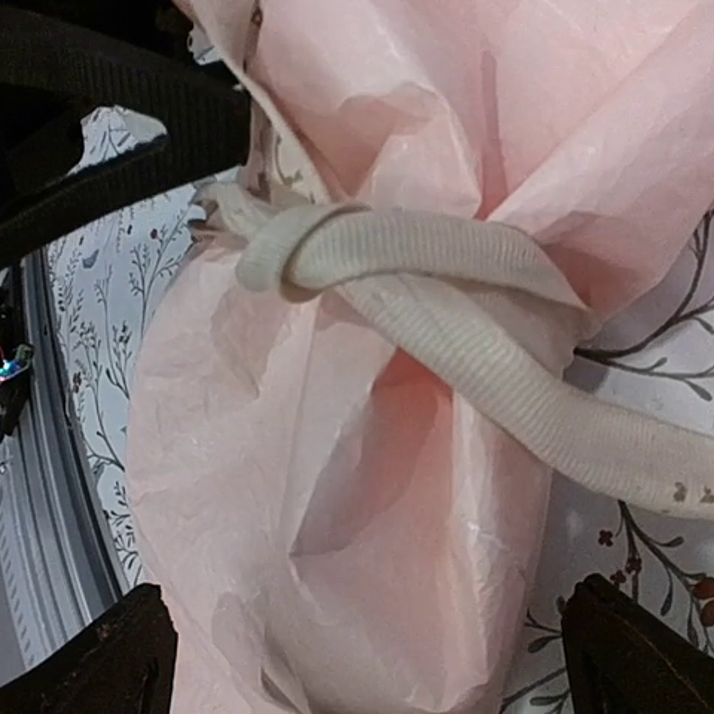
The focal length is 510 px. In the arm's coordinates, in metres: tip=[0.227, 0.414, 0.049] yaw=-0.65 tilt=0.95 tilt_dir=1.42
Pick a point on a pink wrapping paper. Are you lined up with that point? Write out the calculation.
Pink wrapping paper: at (643, 130)
Where the gripper would land if lowered vertically: (449, 589)
Gap right in the picture ≈ 0.069 m
Gap up in the picture ≈ 0.074 m
Picture right, in the arm's axes = (cos(yaw), sin(yaw)) = (cos(-0.65), sin(-0.65)) = (0.796, -0.605)
Picture up, in the arm's axes = (-sin(yaw), cos(yaw)) = (0.605, 0.796)
Move = gap right × picture right + gap up × picture up = 0.069 × (0.796, -0.605) + 0.074 × (0.605, 0.796) = (0.100, 0.017) m
Goal = tip + move = (0.227, 0.414) + (0.100, 0.017) = (0.327, 0.431) m
Length of the move = √(0.100² + 0.017²) = 0.101 m
Lined up (within 0.02 m)? 0.101 ≥ 0.02, so no
